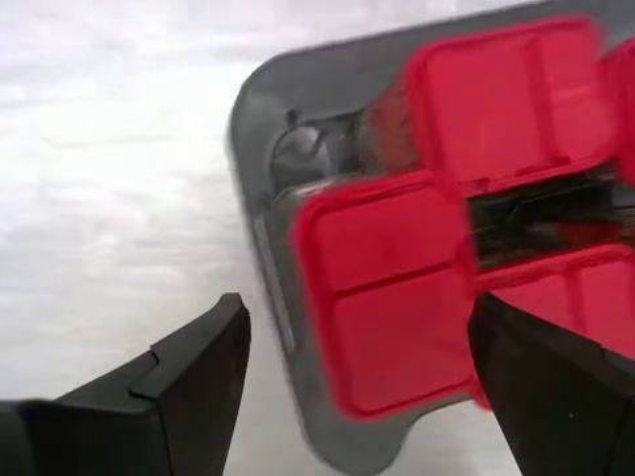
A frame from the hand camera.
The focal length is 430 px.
closer one (pixel column 345, row 40, pixel column 435, row 292) ... pixel column 435, row 292
camera depth of pixel column 237, row 172 (cm) ... 19.6
measured depth of pixel column 176, row 239 (cm) ... 20.1
